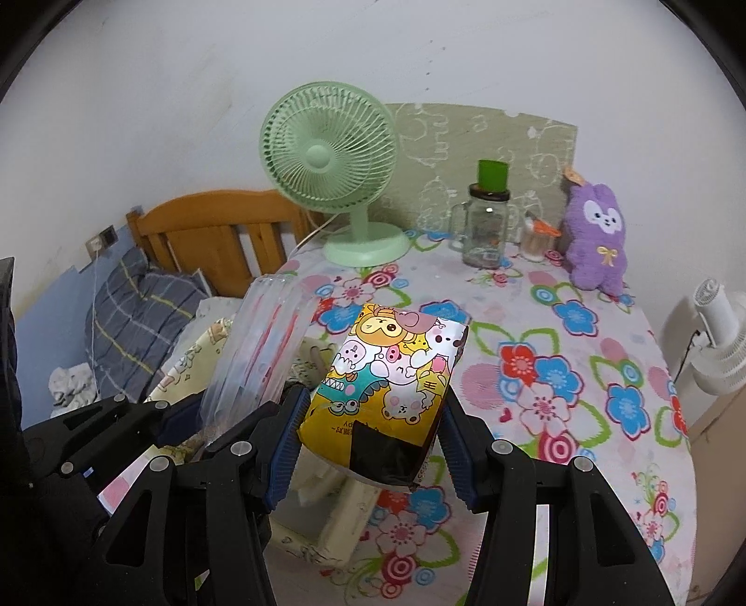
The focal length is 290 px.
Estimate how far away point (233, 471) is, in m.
0.07
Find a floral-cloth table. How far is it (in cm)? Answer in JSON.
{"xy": [560, 364], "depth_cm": 30.4}
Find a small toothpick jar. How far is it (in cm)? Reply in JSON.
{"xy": [534, 240], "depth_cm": 46.7}
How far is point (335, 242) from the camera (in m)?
0.55
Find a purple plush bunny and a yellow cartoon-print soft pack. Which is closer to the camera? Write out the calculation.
Purple plush bunny: pixel (597, 233), depth ≈ 37.5 cm
Yellow cartoon-print soft pack: pixel (397, 368), depth ≈ 11.1 cm
Compare the depths: 11.1 < 37.5
Closer to the camera: yellow cartoon-print soft pack
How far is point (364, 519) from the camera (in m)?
0.17
